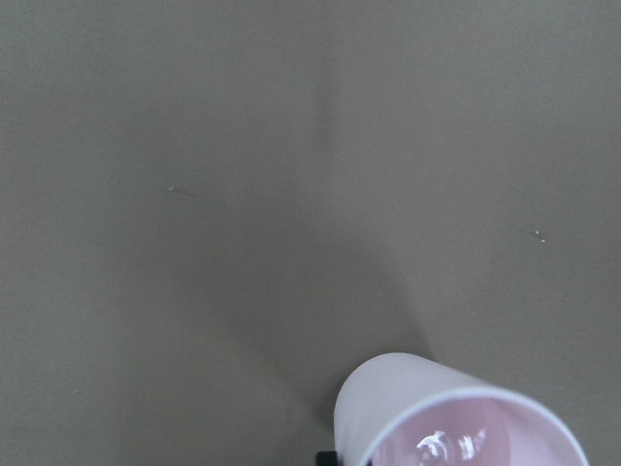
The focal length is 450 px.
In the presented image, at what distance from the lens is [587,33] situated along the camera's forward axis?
0.21m

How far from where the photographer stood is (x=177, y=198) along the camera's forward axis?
8.50 inches

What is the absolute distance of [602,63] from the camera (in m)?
0.21

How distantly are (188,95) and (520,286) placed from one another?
0.601 ft

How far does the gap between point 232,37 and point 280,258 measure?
0.11m

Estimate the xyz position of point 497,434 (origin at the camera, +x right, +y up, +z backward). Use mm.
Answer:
(84, -90, -203)

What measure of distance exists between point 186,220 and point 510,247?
0.16m

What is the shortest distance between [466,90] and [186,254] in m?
0.15

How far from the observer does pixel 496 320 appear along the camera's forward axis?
0.22 metres

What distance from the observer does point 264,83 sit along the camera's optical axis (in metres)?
0.21

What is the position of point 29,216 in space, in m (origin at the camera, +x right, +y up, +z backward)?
(-0.135, 0.009, -0.216)

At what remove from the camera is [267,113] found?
215 mm

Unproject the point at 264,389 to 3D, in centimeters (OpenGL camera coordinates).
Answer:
(-2.2, -7.4, -21.8)

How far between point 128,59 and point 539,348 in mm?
240

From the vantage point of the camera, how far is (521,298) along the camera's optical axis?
217 mm

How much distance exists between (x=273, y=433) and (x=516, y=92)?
0.659ft

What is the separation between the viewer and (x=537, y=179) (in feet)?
0.71

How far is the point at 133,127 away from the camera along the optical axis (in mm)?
215
